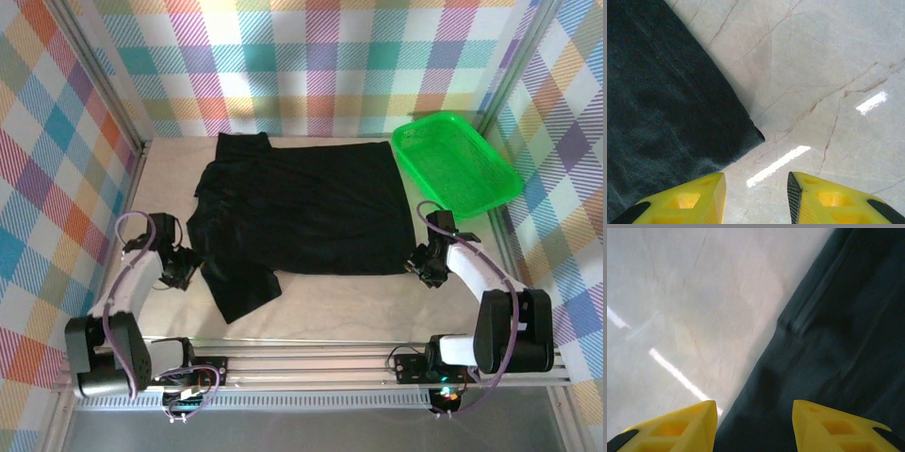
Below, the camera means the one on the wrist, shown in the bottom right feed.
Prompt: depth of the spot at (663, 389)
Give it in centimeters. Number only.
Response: 13.0

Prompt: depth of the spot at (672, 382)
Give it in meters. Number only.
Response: 0.130

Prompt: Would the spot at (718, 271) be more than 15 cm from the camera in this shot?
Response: No.

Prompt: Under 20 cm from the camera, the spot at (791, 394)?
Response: Yes.

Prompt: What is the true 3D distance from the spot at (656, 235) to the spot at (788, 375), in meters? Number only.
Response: 0.125

